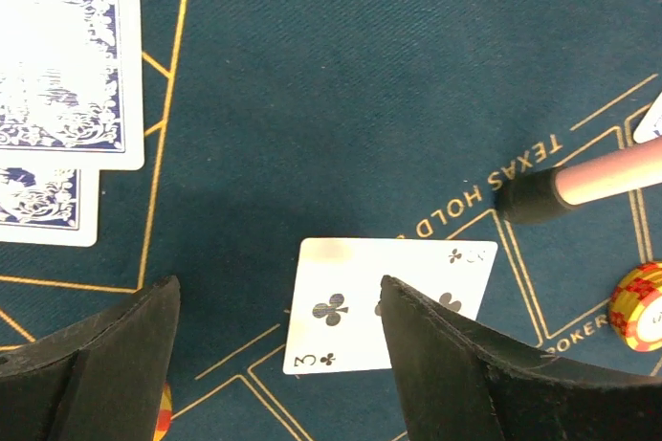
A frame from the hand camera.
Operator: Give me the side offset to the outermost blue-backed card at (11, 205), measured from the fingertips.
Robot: 8.2 cm left
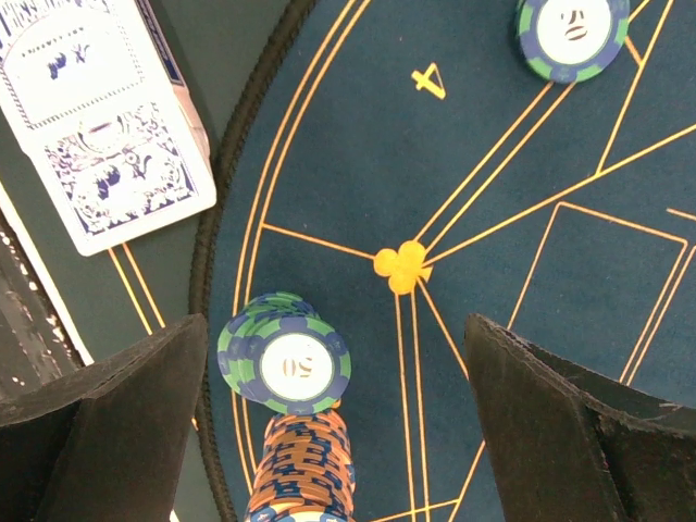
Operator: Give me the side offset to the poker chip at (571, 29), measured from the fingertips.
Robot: 8.8 cm right
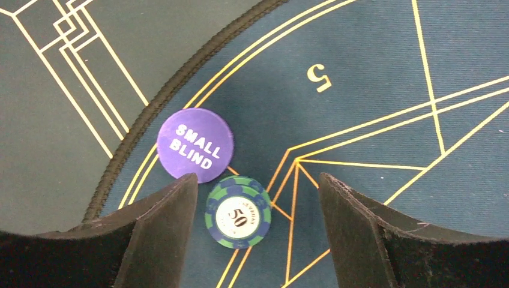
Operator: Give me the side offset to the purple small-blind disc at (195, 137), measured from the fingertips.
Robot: 3.8 cm left
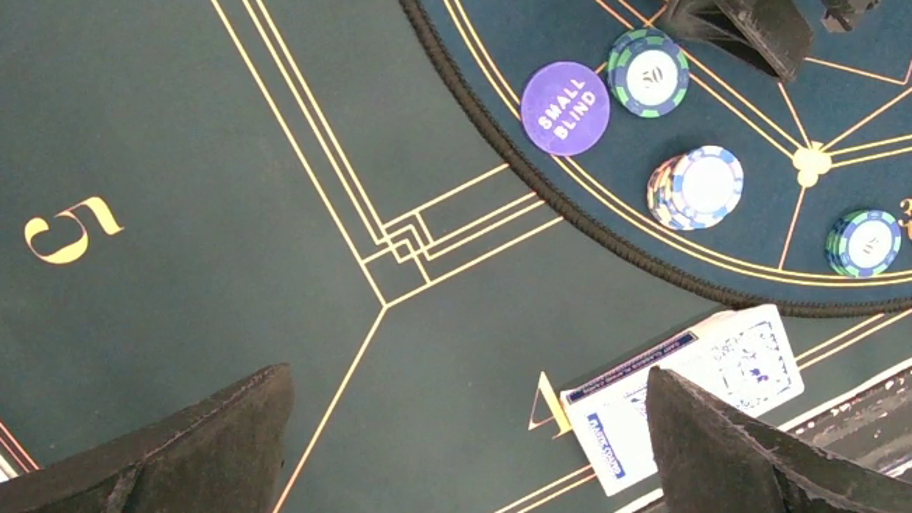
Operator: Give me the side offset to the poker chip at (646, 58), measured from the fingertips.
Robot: 8.3 cm right
